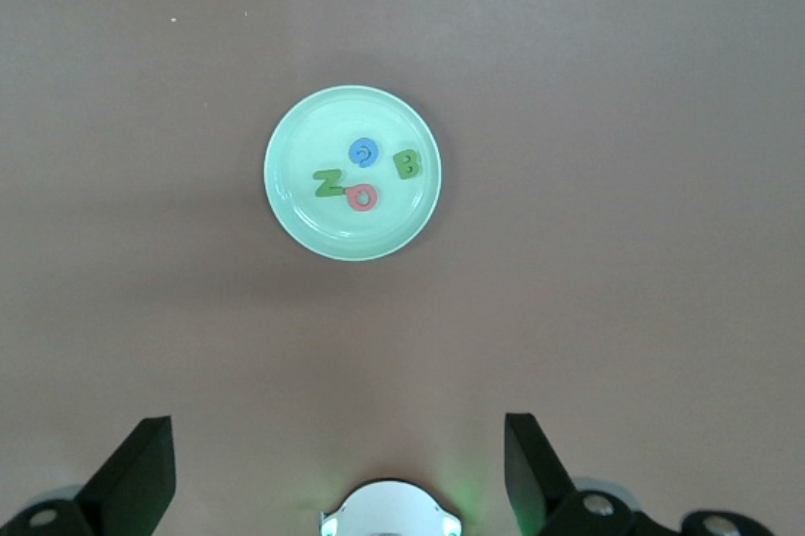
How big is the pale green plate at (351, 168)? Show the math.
Physical size ≈ 19.7 cm
Opposite edges: (264, 173), (440, 173)
Size in pixels = 440 - 264 = 176 px
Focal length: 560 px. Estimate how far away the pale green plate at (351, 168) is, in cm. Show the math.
Distance from the camera = focal length · physical size / size in pixels = 560 · 19.7 / 176 = 62.7 cm
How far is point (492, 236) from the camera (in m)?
0.664
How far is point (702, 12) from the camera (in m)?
0.598
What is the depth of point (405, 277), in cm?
67.9
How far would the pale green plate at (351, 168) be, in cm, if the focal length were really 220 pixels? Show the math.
Distance from the camera = focal length · physical size / size in pixels = 220 · 19.7 / 176 = 24.6 cm
